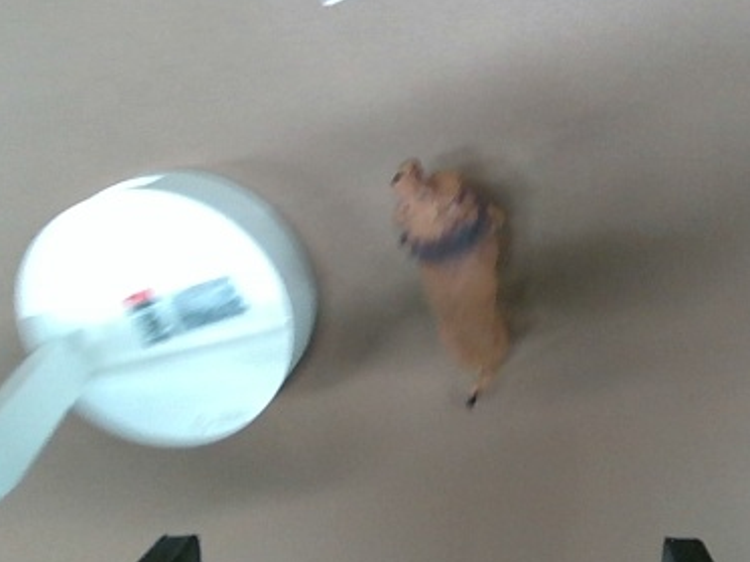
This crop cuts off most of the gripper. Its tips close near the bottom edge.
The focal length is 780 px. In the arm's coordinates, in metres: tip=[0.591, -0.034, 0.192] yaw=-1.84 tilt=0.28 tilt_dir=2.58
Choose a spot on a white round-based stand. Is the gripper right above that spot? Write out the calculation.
White round-based stand: at (166, 307)
Spot straight below the gripper: (488, 281)
Gap right in the picture ≈ -0.140 m
Gap up in the picture ≈ -0.018 m
Picture right, in the arm's axes = (cos(yaw), sin(yaw)) = (cos(-1.84), sin(-1.84)) = (-0.266, -0.964)
Picture up, in the arm's axes = (-sin(yaw), cos(yaw)) = (0.964, -0.266)
Move = gap right × picture right + gap up × picture up = -0.140 × (-0.266, -0.964) + (-0.018) × (0.964, -0.266) = (0.020, 0.140) m
Target = tip + move = (0.591, -0.034) + (0.020, 0.140) = (0.611, 0.106) m
Distance to move = √(0.020² + 0.140²) = 0.141 m
Lined up (within 0.02 m)? 0.141 ≥ 0.02, so no
